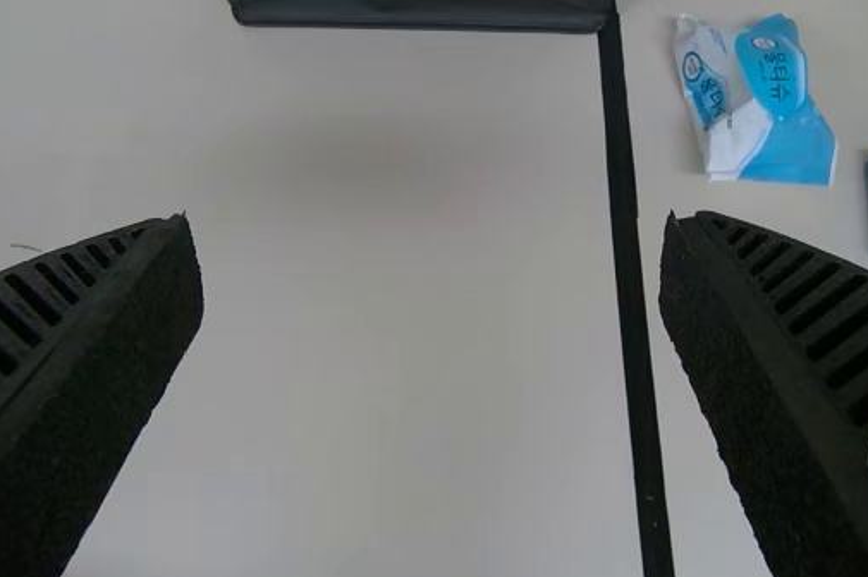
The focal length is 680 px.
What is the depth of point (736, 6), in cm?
55.2
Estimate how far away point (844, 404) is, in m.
0.071
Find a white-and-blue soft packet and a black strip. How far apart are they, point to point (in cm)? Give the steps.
White-and-blue soft packet: pixel (762, 129), depth ~ 44.4 cm
Black strip: pixel (655, 538), depth ~ 38.5 cm
Difference across the image ~ 25.5 cm
Depth difference = 44.4 - 38.5 = 5.9 cm
Straight-line distance = sqrt(difference across the image**2 + depth difference**2) = sqrt(25.5**2 + 5.9**2) = 26.2 cm
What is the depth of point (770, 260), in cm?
9.8
